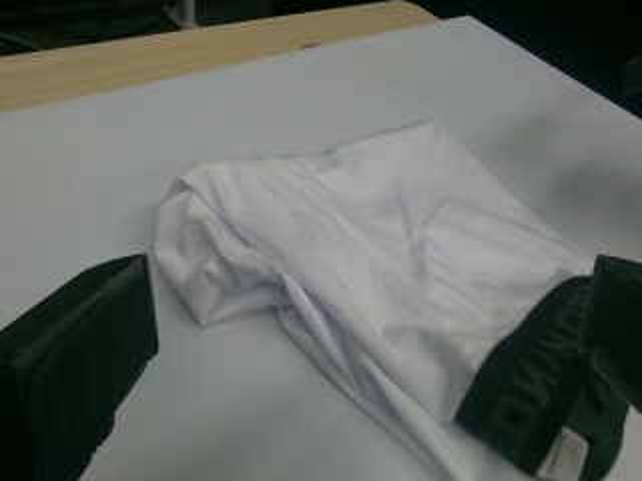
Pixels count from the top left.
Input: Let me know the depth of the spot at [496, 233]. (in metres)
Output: around 0.289 m
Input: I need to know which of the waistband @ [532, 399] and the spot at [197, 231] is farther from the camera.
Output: the spot at [197, 231]
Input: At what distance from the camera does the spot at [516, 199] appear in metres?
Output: around 0.321 m
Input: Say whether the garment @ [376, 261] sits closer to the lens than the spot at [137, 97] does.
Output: yes
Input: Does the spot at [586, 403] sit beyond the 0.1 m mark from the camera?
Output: yes
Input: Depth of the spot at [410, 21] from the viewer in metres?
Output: around 0.564 m
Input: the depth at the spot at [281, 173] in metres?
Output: around 0.248 m
